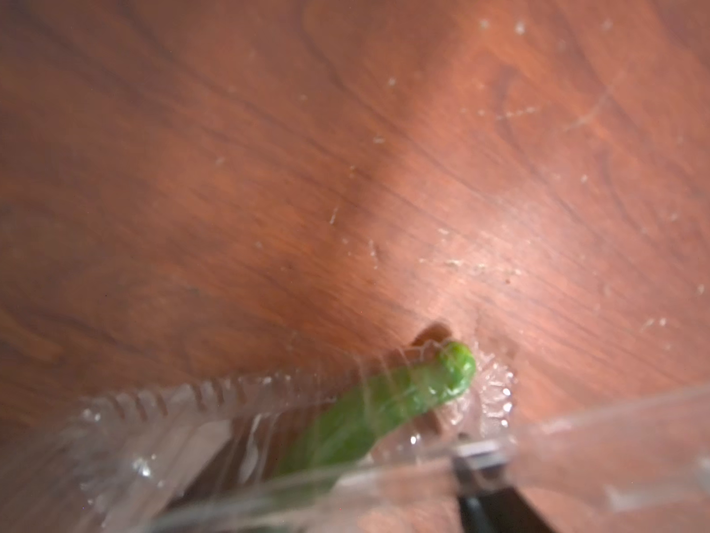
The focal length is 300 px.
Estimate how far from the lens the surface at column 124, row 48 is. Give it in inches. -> 2.6
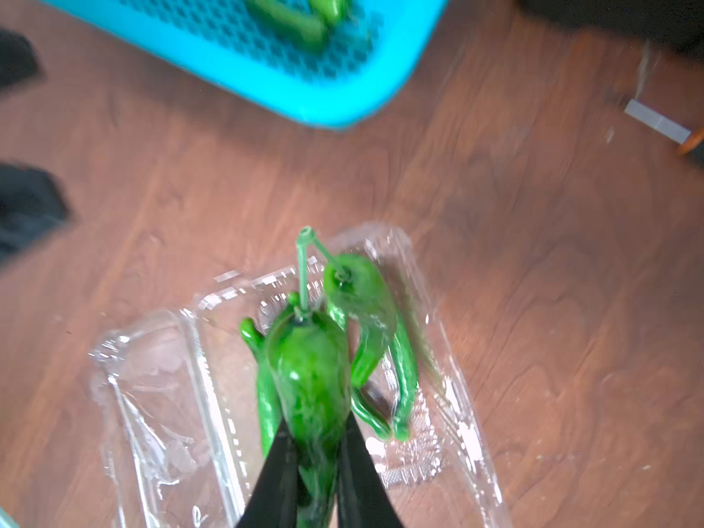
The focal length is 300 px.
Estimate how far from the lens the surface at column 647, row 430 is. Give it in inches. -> 7.6
